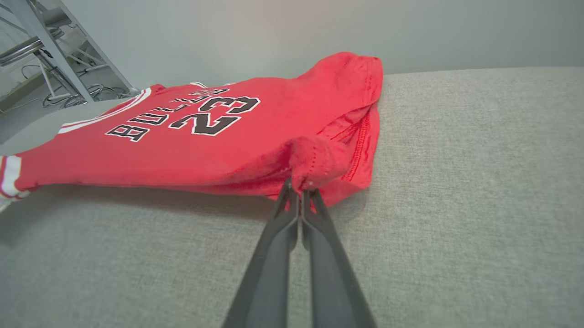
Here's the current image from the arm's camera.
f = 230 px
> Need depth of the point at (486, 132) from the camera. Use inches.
Depth: 6.8 inches.
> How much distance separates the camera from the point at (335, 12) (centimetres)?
It's 39.1 centimetres away.
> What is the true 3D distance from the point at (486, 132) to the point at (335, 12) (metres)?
That's roughly 0.335 metres.
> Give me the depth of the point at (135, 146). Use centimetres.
About 22.6 centimetres.
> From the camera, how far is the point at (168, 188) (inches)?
The depth is 7.8 inches.
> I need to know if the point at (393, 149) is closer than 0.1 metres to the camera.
No
